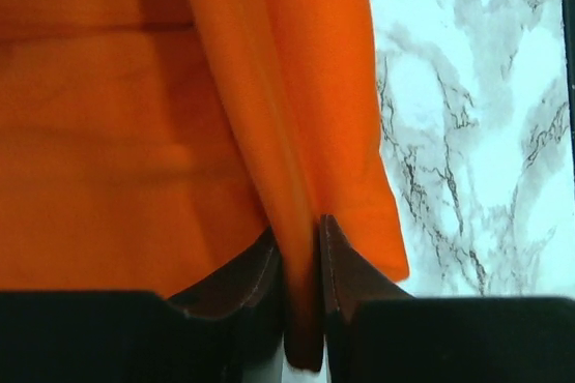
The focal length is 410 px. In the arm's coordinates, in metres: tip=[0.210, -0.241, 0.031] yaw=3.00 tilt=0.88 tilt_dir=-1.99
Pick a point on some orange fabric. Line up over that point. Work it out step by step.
Orange fabric: pixel (183, 106)
Spot straight below the gripper: (299, 220)
Offset right in the image ≈ -0.042 m
Offset up in the image ≈ 0.042 m
Image right, in the arm's axes = (cos(yaw), sin(yaw)) = (cos(3.00), sin(3.00)) = (-0.990, 0.141)
Image up, in the arm's axes = (-sin(yaw), cos(yaw)) = (-0.141, -0.990)
Move = offset right · image right + offset up · image up = -0.042 · (-0.990, 0.141) + 0.042 · (-0.141, -0.990) = (0.036, -0.048) m
Goal = tip + move = (0.210, -0.241) + (0.036, -0.048) = (0.246, -0.289) m
Length of the move = √(0.036² + (-0.048)²) = 0.060 m
Already lined up (within 0.02 m)? 0.060 ≥ 0.02, so no
